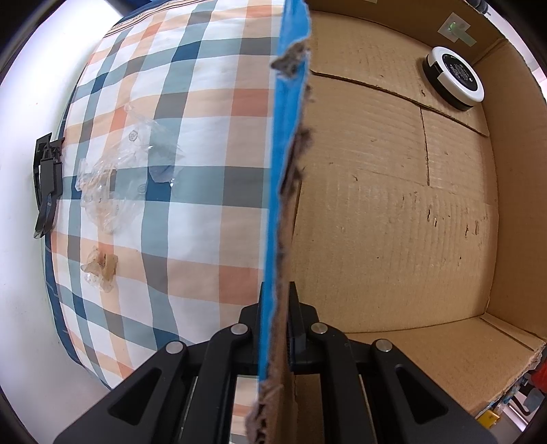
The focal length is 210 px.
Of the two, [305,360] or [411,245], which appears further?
[411,245]

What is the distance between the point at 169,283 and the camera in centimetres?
15.6

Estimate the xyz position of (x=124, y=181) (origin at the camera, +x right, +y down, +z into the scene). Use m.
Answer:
(-0.134, -0.045, 0.150)

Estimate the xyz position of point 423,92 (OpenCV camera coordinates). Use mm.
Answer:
(151, -141, 136)

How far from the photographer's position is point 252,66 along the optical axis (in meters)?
0.14

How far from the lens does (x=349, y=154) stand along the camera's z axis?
14.8 cm

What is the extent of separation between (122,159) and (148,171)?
1.41 inches

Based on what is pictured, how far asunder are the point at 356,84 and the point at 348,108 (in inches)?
1.23

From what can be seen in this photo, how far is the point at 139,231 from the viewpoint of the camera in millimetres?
154

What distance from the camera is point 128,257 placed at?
0.511 feet

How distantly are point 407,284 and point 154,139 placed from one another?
9.86 inches

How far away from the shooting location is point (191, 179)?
5.96 inches

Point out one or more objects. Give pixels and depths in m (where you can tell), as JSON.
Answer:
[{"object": "white-rimmed lid", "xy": [453, 77]}, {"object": "brown cardboard floor", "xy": [376, 205], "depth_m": 0.147}]

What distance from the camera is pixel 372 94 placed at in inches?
5.68

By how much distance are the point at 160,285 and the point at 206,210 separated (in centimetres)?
7.7

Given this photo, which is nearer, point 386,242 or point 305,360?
point 305,360

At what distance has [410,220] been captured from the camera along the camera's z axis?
0.480 feet

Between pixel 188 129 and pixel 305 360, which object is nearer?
pixel 305 360
